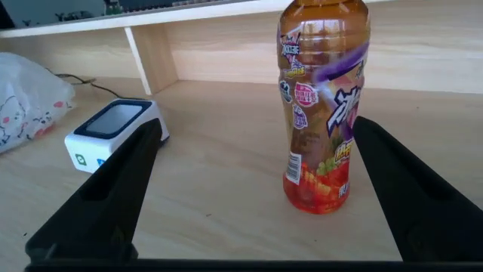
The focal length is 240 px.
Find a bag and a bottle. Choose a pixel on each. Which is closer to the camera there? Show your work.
Bag: at (31, 98), depth: about 47.0 cm
Bottle: at (324, 113), depth: about 18.2 cm
Depths: 18.2 < 47.0
Answer: bottle
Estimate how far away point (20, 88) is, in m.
0.455
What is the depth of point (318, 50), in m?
0.159
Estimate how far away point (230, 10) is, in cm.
40.7
